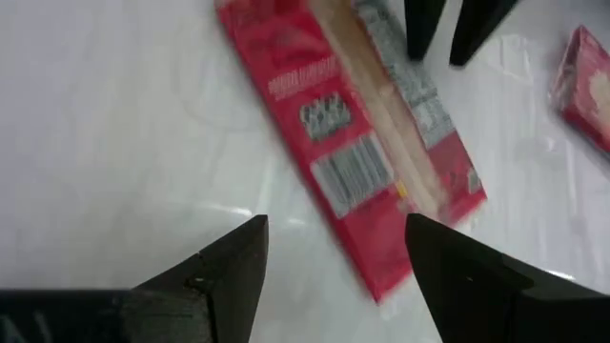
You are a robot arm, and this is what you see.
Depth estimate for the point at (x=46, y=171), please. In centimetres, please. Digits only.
10.5
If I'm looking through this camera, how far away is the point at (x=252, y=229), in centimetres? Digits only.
9.1
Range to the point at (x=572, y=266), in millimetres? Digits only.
239
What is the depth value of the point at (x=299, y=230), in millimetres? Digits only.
143
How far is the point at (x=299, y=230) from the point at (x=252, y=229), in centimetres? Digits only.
5.5
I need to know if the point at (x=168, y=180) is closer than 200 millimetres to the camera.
Yes.
